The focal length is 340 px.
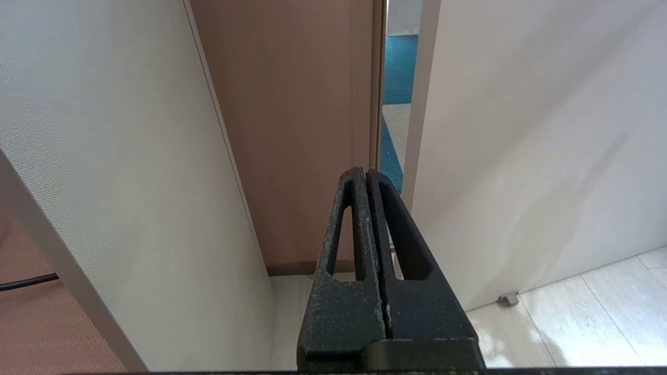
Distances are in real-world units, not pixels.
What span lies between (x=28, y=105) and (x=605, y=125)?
76.1 cm

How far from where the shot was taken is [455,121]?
1.657 ft

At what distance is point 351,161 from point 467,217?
0.968ft

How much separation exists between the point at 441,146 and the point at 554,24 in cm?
21.2

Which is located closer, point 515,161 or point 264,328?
point 515,161

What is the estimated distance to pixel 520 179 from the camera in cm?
61.2

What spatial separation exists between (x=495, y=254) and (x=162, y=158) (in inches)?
26.37

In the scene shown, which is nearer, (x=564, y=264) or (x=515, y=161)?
(x=515, y=161)

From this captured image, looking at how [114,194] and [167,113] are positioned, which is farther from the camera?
[167,113]

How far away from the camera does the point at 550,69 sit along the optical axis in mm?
480

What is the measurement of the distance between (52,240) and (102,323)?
0.095 meters

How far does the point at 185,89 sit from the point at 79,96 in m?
0.207

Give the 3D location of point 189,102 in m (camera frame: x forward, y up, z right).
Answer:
(0.469, 0.126, -0.201)

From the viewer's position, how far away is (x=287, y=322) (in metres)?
0.885

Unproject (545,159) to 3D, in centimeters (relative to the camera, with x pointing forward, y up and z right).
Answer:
(59.4, 6.0, 37.2)

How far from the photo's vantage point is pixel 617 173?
2.188ft

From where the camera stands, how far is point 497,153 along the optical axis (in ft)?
1.835

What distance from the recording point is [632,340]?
2.570 ft

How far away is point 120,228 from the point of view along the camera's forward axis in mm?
300

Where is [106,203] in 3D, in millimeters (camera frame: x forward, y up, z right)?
(283, -9, -193)

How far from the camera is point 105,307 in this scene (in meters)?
0.276

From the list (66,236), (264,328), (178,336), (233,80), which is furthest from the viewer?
(264,328)

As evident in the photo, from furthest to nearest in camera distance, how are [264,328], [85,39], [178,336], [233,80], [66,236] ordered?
[264,328] → [233,80] → [178,336] → [85,39] → [66,236]
